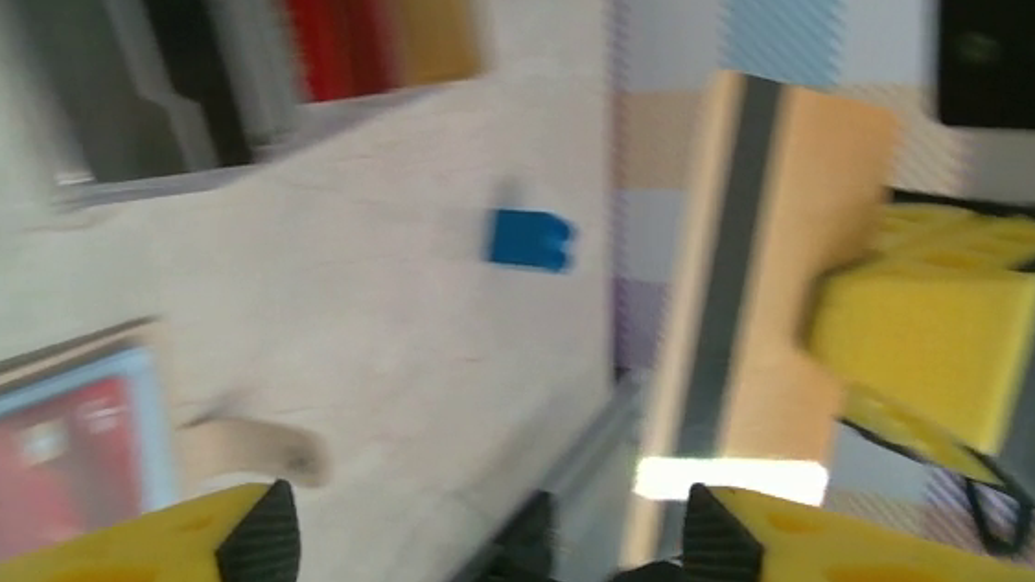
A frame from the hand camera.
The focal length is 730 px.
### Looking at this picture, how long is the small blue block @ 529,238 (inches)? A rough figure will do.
2 in

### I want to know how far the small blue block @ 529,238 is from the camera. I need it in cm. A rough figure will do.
41 cm

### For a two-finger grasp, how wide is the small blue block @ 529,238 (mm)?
31 mm

